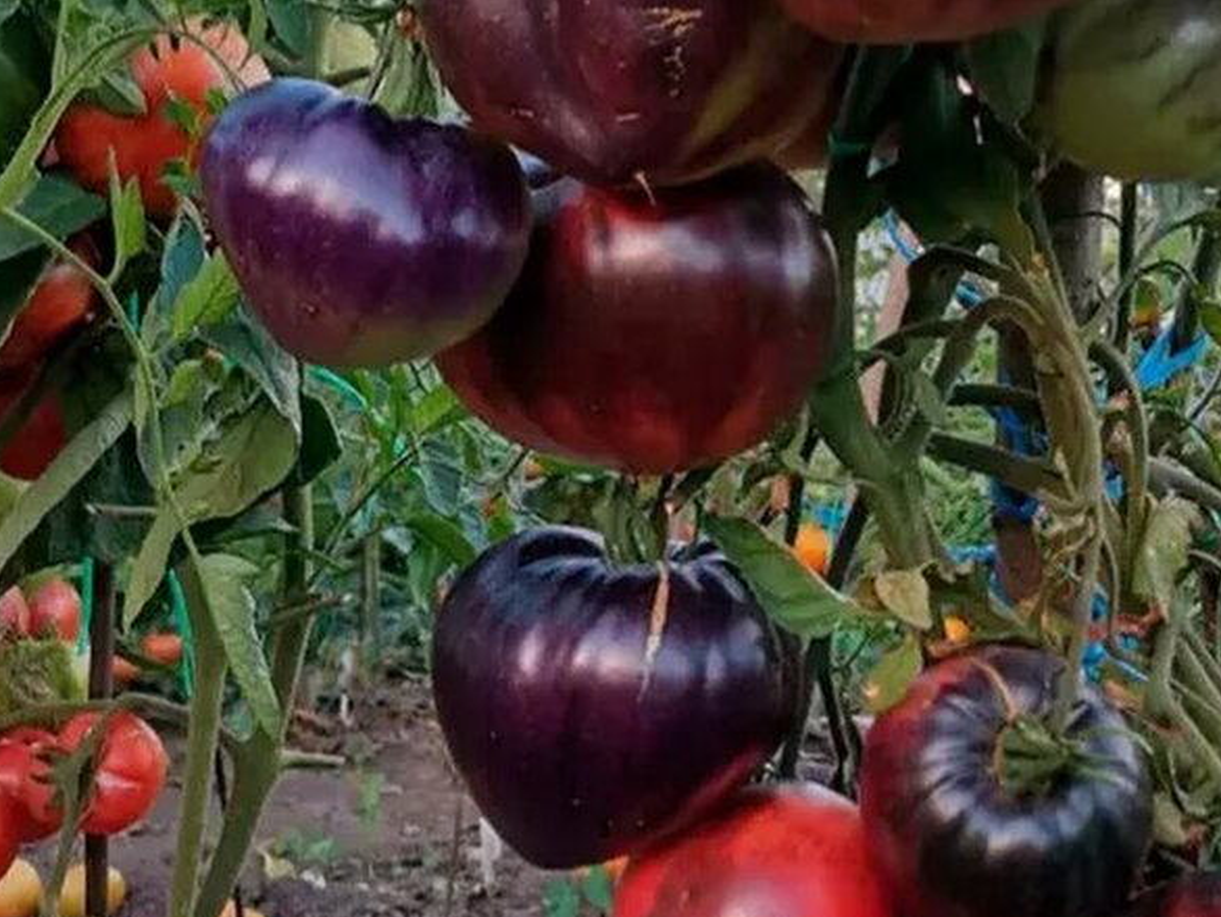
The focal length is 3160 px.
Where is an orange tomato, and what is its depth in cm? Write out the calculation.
Pixel: (165, 113)
Edges: (82, 186), (242, 34)
Span in pixels = √((242 − 82)² + (186 − 34)²) = 221 px
Physical span ≈ 7.3 cm
Depth = focal length × physical span ÷ span in pixels = 3160 × 7.3 ÷ 221 = 104.4 cm
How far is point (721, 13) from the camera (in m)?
0.616
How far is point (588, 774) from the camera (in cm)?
70.4
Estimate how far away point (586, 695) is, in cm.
69.8
